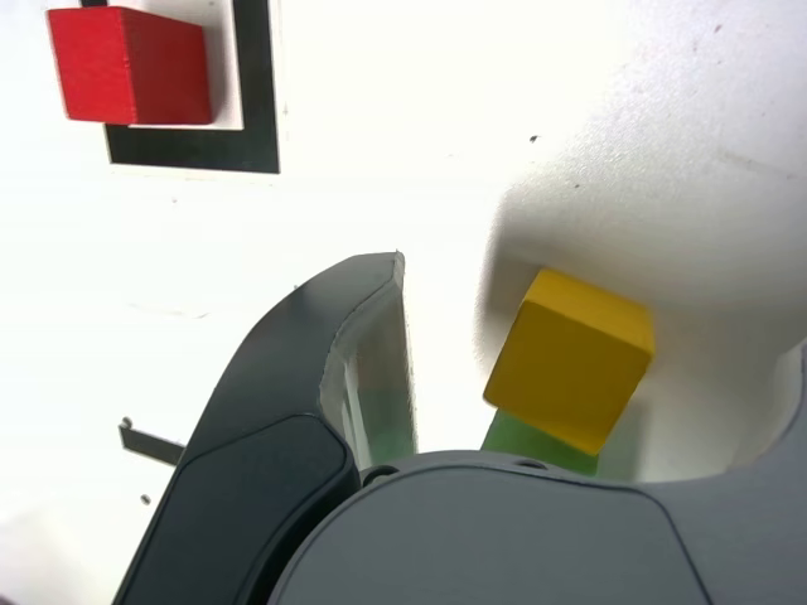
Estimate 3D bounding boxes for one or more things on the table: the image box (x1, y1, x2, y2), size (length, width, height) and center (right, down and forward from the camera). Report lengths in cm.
1. red cube: [48, 6, 212, 125]; [3.9, 3.9, 4.1]; [-10.8, -9.5, 20.1] cm

